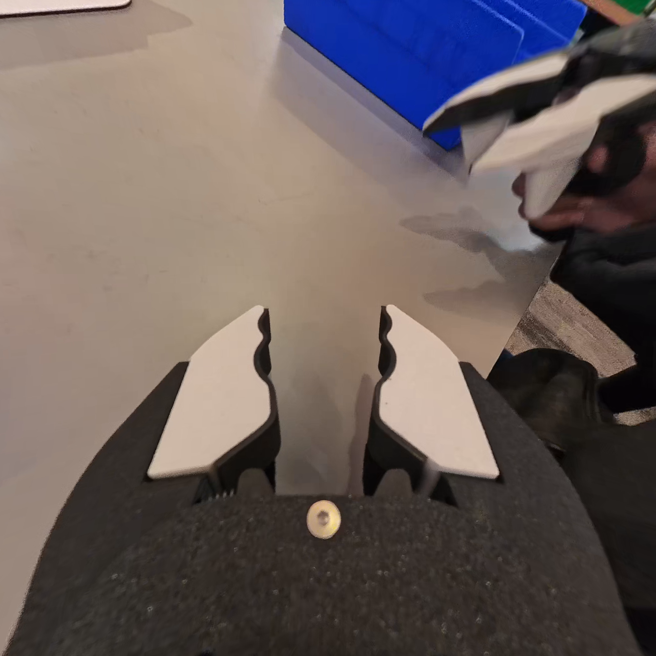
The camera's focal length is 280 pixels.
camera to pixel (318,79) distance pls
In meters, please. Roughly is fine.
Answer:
Looks like 0.31 m.
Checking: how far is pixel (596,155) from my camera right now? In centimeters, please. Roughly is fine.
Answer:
Somewhere near 16 cm.
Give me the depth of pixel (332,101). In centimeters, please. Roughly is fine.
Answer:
30 cm, roughly.
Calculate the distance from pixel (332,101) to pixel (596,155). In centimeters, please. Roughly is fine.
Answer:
About 25 cm.
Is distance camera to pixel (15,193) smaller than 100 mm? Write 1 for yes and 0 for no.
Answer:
0
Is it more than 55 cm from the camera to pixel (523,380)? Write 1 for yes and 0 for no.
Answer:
0
